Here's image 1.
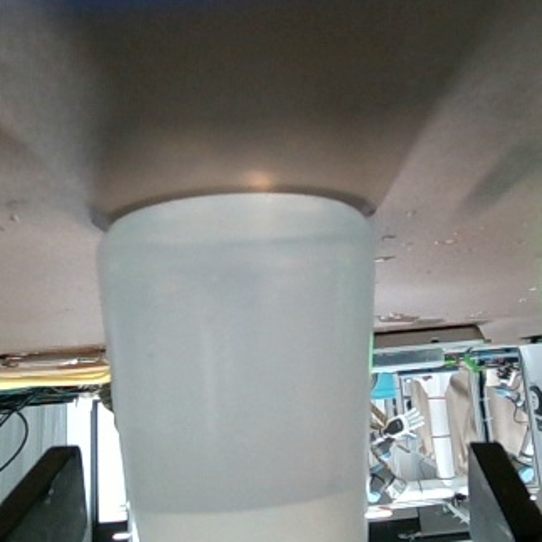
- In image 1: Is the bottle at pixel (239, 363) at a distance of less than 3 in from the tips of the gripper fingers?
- Yes
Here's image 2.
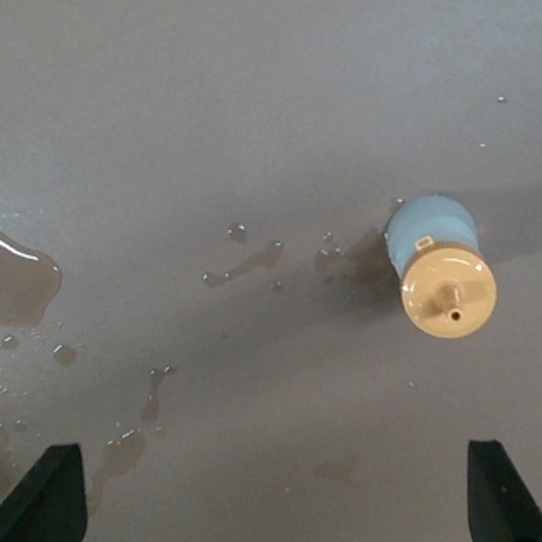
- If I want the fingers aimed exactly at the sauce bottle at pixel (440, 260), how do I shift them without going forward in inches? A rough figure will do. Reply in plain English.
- In its own frame, the gripper should go toward the sauce bottle at pixel (440, 260) by 3 in to the right and 0 in up.
